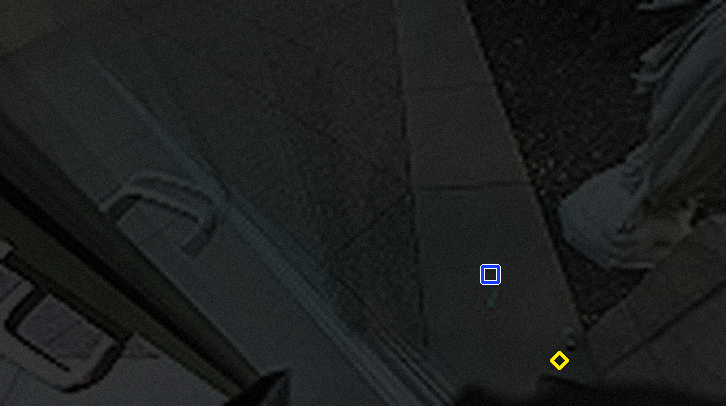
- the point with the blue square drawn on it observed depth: 130 cm.
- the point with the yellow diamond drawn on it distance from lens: 112 cm.
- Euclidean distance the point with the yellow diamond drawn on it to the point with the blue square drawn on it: 31 cm.
